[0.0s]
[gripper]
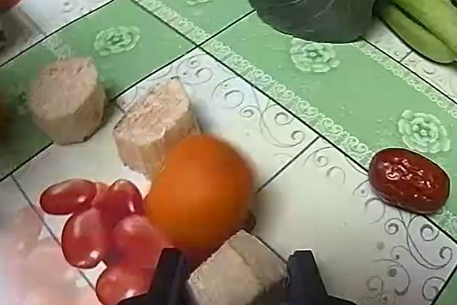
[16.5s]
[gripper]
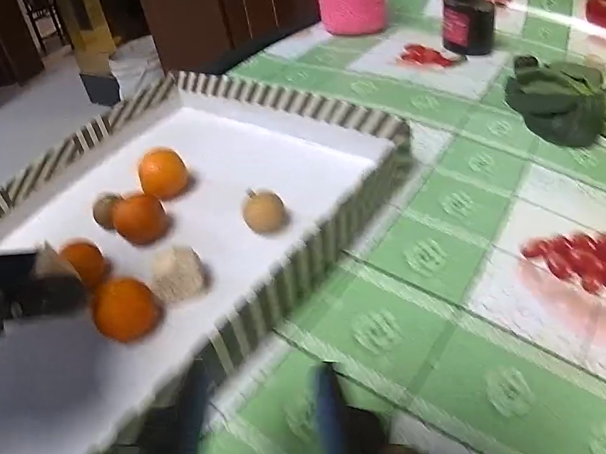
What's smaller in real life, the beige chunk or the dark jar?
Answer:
beige chunk
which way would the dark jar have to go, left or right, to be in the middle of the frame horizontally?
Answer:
left
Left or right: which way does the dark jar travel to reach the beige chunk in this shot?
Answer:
left
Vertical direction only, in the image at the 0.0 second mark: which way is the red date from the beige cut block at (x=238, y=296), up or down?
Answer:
up
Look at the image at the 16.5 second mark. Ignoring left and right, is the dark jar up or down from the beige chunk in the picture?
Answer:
up
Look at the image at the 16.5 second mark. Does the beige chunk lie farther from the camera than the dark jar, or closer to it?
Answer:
closer
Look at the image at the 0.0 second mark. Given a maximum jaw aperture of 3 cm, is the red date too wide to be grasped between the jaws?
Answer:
no
